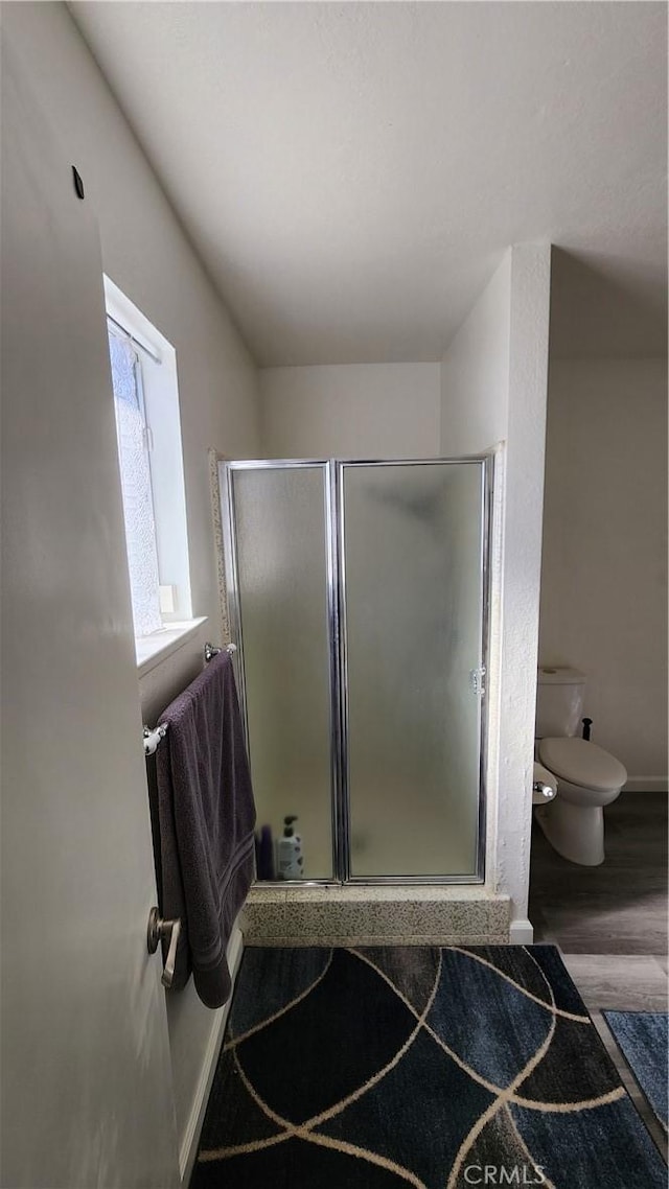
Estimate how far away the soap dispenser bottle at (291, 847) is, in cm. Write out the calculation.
Edges: (288, 814), (291, 880)
Real size: about 26.7 cm
Size in pixels = sqrt((291 - 288)^2 + (880 - 814)^2) = 66 px
Focal length: about 480 px
Distance = focal length * real size / size in pixels = 480 * 26.7 / 66 = 194.2 cm
